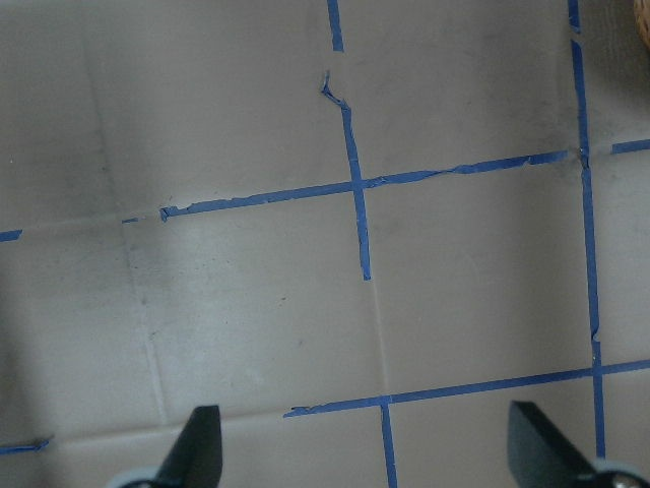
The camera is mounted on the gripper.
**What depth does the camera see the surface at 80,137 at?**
48.1cm

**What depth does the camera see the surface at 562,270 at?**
50.1cm

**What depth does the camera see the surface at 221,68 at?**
47.2cm

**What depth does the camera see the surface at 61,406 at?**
52.1cm

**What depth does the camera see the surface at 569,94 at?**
47.6cm

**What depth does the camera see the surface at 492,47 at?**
46.9cm

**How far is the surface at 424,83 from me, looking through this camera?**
47.4cm

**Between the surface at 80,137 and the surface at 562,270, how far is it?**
52.3cm

